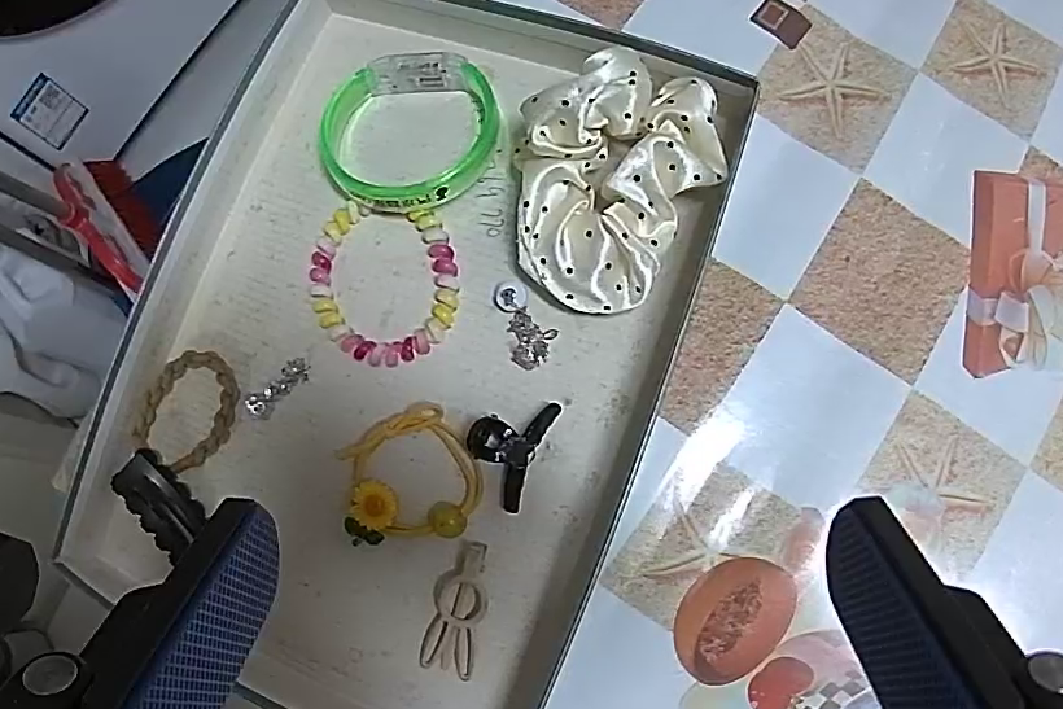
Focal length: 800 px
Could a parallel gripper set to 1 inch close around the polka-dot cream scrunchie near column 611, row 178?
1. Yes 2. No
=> 2
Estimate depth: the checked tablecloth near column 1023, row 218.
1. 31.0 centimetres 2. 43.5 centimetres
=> 1
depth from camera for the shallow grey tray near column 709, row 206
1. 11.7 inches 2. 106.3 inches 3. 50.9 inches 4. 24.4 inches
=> 1
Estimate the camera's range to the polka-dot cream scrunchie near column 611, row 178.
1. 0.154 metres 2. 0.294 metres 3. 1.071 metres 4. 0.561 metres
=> 2
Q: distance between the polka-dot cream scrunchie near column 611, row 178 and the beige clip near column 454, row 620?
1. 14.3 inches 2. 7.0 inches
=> 2
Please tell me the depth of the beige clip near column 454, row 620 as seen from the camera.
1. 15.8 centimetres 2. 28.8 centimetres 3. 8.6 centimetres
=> 2
